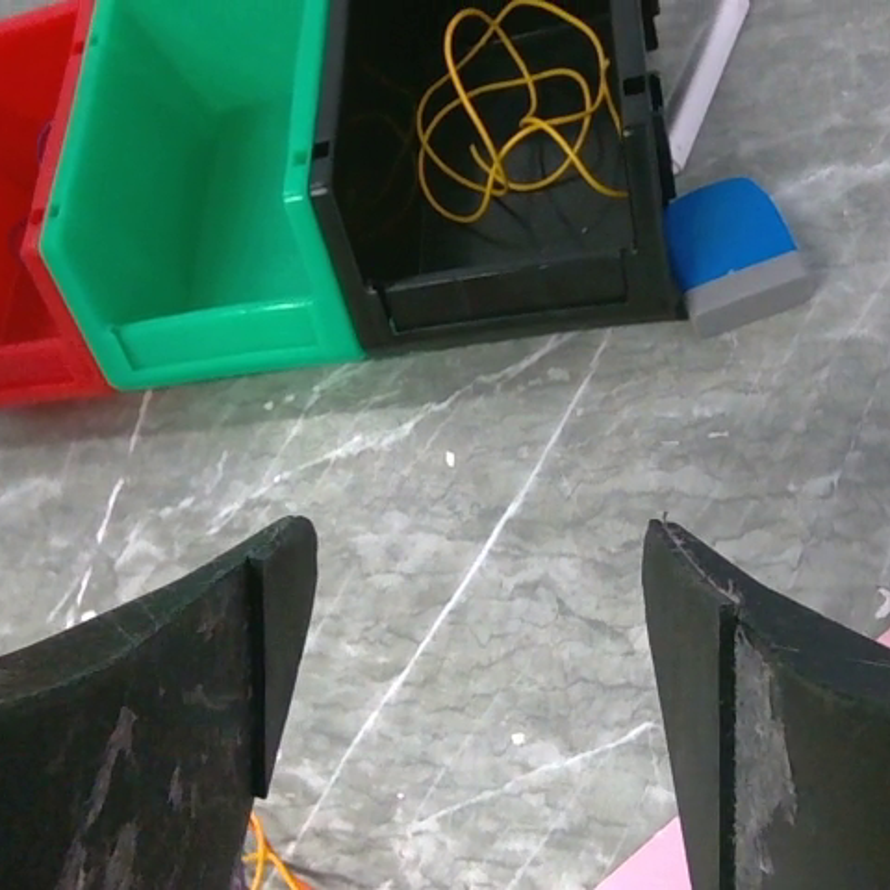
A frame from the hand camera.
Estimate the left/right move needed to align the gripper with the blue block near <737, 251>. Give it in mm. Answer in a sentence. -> The left-right offset of the blue block near <737, 251> with respect to the end effector is 88 mm to the right.
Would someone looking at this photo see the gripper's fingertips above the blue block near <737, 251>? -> No.
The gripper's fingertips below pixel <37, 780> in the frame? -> No.
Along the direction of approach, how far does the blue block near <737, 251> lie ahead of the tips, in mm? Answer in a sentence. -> Along the gripper's pointing direction, the blue block near <737, 251> lies ahead of the fingertips by 158 mm.
